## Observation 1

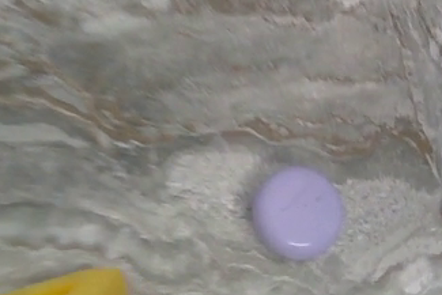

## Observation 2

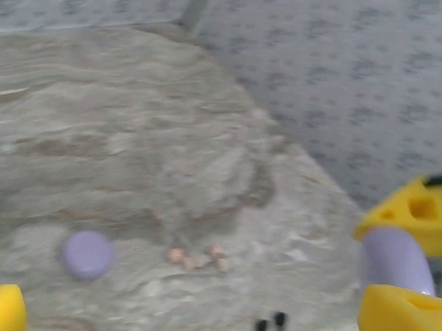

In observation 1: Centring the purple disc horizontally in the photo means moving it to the left.
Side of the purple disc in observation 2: left.
